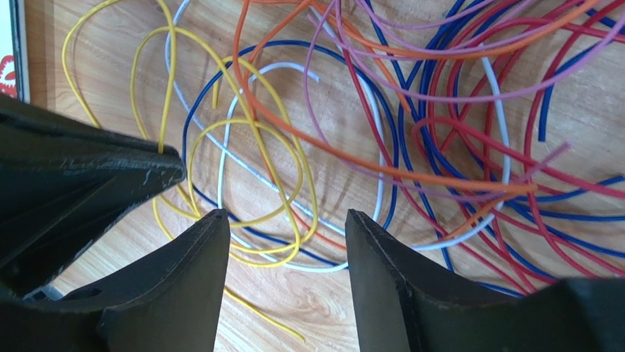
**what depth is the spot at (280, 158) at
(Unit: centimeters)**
18.1 centimeters

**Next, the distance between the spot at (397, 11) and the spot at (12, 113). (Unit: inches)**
5.2 inches

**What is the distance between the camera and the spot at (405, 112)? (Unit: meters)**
0.148 meters

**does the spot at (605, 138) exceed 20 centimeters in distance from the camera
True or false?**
false

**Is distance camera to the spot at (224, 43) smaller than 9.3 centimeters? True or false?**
false

